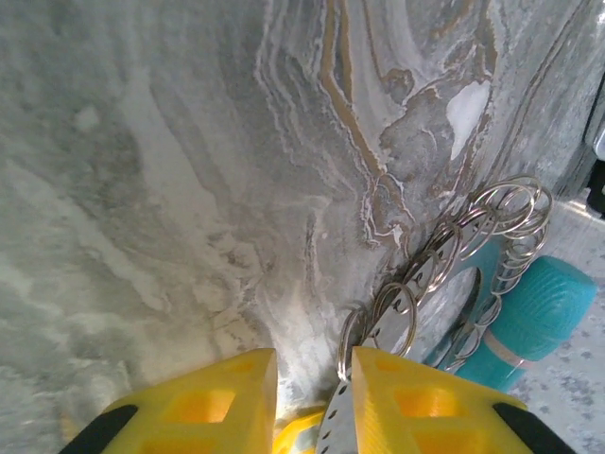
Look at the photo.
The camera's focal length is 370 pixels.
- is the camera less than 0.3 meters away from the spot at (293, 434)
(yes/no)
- Yes
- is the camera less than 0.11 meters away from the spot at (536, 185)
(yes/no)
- No
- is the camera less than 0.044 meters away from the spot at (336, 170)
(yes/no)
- No
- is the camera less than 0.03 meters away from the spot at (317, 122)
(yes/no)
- No
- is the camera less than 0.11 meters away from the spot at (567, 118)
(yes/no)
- No
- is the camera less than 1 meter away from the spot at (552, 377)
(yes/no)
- Yes
